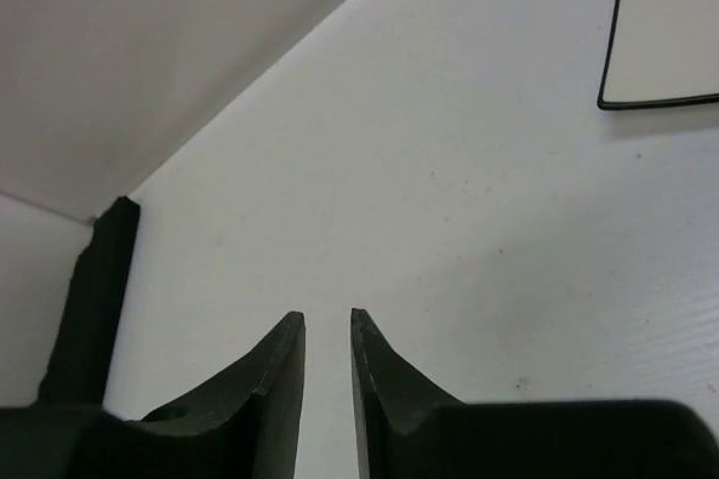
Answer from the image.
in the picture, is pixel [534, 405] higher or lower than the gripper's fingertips In the picture, pixel [534, 405] appears lower than the gripper's fingertips.
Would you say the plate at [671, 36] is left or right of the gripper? That's right.
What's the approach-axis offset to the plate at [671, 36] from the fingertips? Roughly 7.0 in.
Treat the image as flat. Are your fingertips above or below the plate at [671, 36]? The fingertips appear below the plate at [671, 36] in the image.
